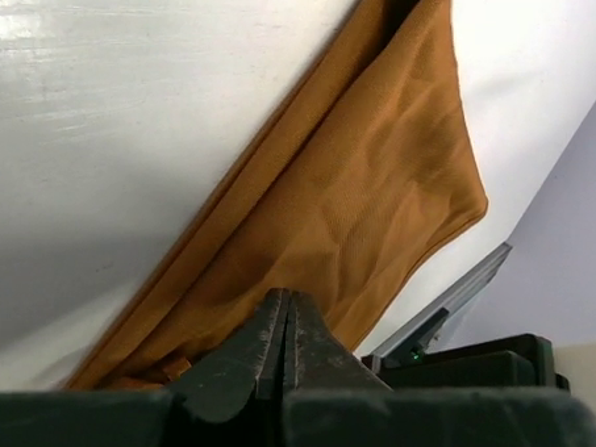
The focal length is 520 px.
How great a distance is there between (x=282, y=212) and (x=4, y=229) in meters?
0.079

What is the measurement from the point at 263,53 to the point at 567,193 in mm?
646

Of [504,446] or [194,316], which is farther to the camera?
[194,316]

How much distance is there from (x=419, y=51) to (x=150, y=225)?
9.3 cm

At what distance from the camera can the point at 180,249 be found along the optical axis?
14.2cm

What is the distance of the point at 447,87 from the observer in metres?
0.187

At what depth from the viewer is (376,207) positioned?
22.3cm

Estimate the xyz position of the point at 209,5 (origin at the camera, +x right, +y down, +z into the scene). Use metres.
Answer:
(-0.017, -0.043, 0.104)

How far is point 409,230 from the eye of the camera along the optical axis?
10.86 inches

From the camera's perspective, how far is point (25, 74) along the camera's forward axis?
8.4cm

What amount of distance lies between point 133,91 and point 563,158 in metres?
0.666

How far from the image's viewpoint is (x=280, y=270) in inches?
7.23

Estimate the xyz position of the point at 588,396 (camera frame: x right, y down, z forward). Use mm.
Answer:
(90, 54, 155)

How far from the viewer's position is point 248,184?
145mm

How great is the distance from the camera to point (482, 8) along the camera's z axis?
0.664 feet

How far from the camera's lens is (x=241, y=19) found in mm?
112

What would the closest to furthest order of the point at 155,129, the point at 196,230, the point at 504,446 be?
1. the point at 504,446
2. the point at 155,129
3. the point at 196,230

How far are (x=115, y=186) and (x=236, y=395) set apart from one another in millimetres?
59

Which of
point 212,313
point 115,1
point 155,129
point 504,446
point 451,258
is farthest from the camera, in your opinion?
point 451,258

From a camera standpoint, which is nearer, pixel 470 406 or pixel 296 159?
pixel 470 406

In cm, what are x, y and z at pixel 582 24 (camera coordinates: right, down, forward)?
(18.6, -13.1, 33.5)

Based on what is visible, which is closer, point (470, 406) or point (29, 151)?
point (470, 406)

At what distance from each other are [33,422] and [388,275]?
0.275 meters
